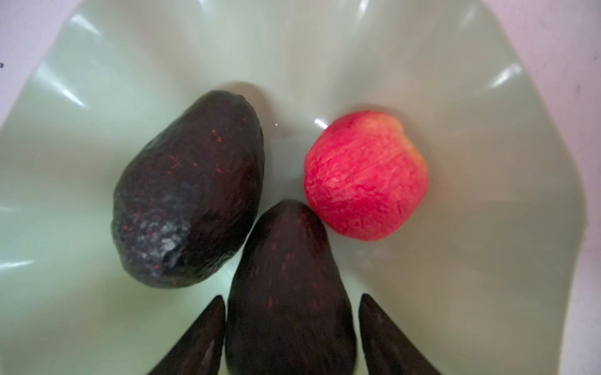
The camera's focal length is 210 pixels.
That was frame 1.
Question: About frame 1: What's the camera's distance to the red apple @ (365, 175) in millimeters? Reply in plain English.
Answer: I'd say 91 millimetres.

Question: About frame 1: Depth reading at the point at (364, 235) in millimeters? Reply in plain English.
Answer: Looks like 102 millimetres.

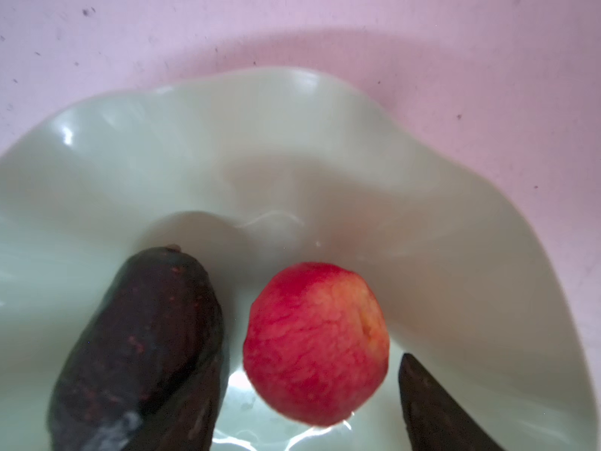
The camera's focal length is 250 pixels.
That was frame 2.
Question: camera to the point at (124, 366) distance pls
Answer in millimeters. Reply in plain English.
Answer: The point at (124, 366) sits about 84 millimetres away.

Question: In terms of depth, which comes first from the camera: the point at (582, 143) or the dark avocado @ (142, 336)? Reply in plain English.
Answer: The dark avocado @ (142, 336) is the nearer one.

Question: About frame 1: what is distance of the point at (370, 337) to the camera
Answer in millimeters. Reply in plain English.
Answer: Approximately 81 millimetres.

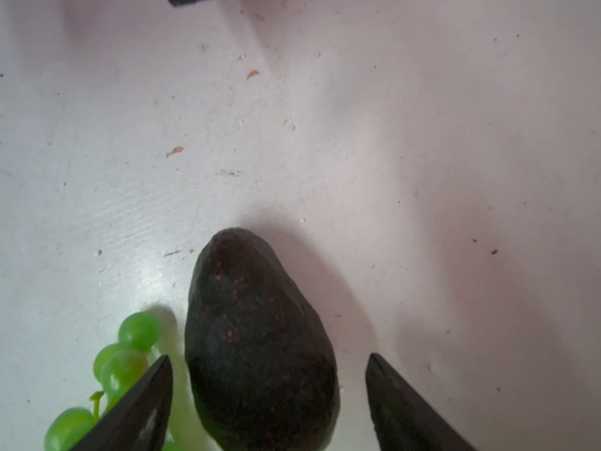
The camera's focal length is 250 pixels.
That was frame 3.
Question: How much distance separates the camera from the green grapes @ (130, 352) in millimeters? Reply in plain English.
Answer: About 104 millimetres from the camera.

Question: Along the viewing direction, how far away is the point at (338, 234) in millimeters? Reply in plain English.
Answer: Roughly 140 millimetres.

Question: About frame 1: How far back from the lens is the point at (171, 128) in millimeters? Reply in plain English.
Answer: Approximately 89 millimetres.

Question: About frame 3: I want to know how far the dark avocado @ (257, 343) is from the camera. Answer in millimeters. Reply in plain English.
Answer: 84 millimetres.

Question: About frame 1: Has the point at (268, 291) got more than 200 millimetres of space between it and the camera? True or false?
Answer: False.

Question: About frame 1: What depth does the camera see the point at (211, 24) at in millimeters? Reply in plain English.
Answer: 94 millimetres, roughly.

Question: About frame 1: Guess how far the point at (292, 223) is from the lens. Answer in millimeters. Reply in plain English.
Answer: Close to 94 millimetres.

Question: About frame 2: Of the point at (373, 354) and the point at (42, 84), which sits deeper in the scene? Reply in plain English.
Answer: That's the point at (42, 84).

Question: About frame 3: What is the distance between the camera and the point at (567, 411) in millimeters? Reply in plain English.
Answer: It's about 141 millimetres away.

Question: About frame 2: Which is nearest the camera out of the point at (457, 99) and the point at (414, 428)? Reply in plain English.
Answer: Looks like the point at (414, 428).

